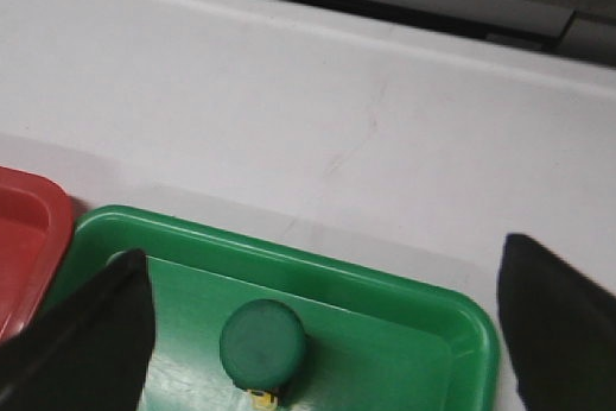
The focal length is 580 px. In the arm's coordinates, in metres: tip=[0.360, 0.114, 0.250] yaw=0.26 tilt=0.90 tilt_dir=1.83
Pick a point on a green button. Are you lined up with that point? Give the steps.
Green button: pixel (264, 341)
Going straight down, the gripper lands at: (335, 409)
Gap right in the picture ≈ -0.031 m
Gap up in the picture ≈ 0.021 m
Picture right, in the arm's axes = (cos(yaw), sin(yaw)) = (cos(0.26), sin(0.26)) = (0.966, 0.257)
Picture up, in the arm's axes = (-sin(yaw), cos(yaw)) = (-0.257, 0.966)
Move = gap right * picture right + gap up * picture up = -0.031 * (0.966, 0.257) + 0.021 * (-0.257, 0.966) = (-0.035, 0.012) m
Target = tip + move = (0.360, 0.114) + (-0.035, 0.012) = (0.325, 0.126) m
Distance to move = sqrt((-0.035)^2 + 0.012^2) = 0.037 m
Lined up (within 0.02 m)? 0.037 >= 0.02, so no
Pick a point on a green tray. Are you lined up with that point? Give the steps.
Green tray: pixel (402, 353)
Going straight down, the gripper lands at: (335, 409)
Gap right in the picture ≈ 0.038 m
Gap up in the picture ≈ 0.027 m
Picture right, in the arm's axes = (cos(yaw), sin(yaw)) = (cos(0.26), sin(0.26)) = (0.966, 0.257)
Picture up, in the arm's axes = (-sin(yaw), cos(yaw)) = (-0.257, 0.966)
Move = gap right * picture right + gap up * picture up = 0.038 * (0.966, 0.257) + 0.027 * (-0.257, 0.966) = (0.030, 0.036) m
Target = tip + move = (0.360, 0.114) + (0.030, 0.036) = (0.390, 0.150) m
Distance to move = sqrt(0.030^2 + 0.036^2) = 0.047 m
Lined up (within 0.02 m)? 0.047 >= 0.02, so no
